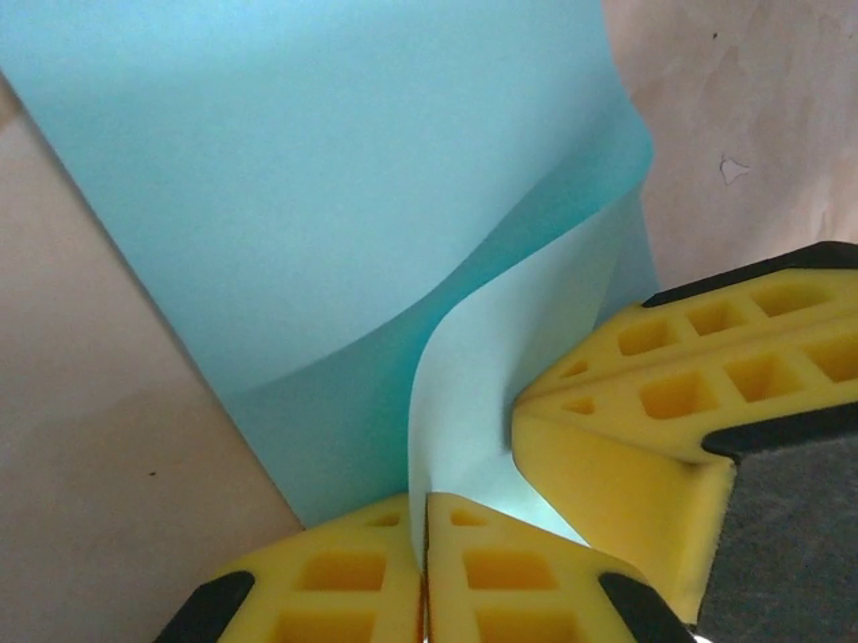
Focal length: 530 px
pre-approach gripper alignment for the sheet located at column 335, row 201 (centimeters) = 1.3 left and 5.5 up
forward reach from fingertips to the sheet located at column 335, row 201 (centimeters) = 0.7
